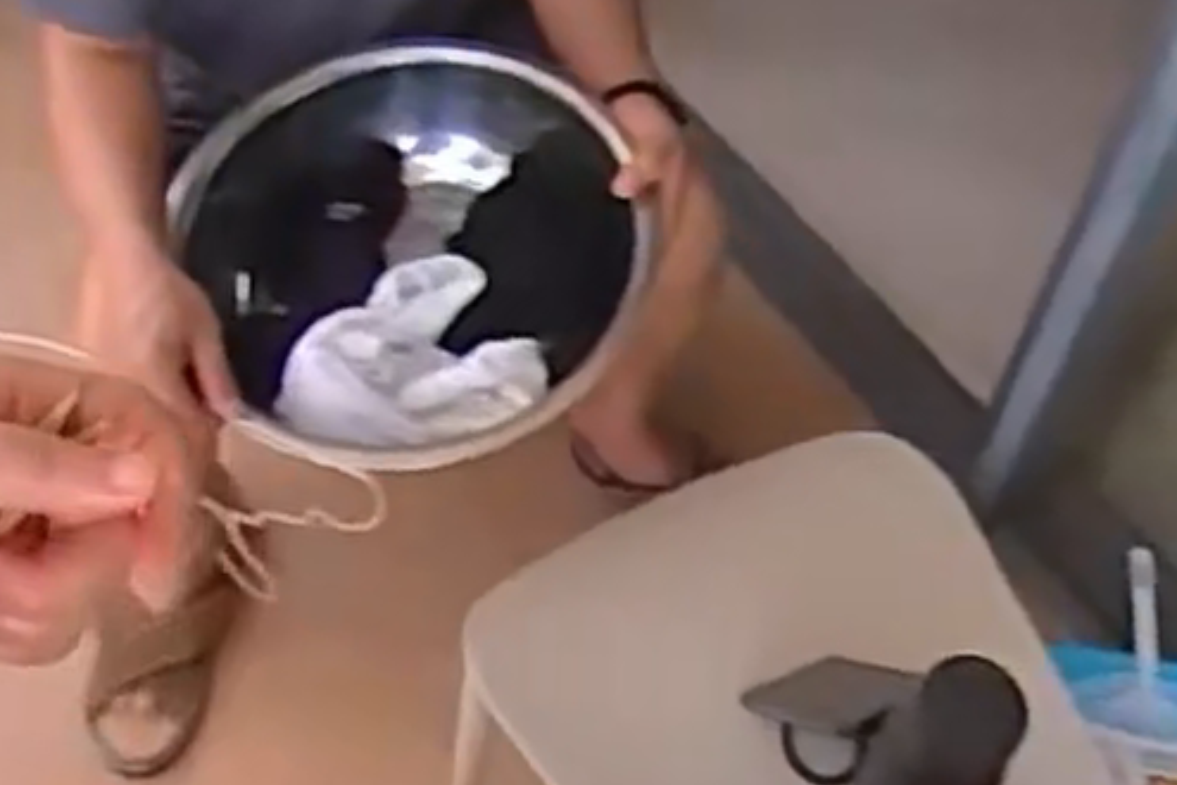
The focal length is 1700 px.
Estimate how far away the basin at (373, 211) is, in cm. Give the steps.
Endpoints: (171, 251), (654, 251)
Physical span ≈ 36.2 cm
Span in the image = 654 - 171 = 483 px
Distance from the camera = focal length × physical span / span in the image = 1700 × 36.2 / 483 = 127.4 cm
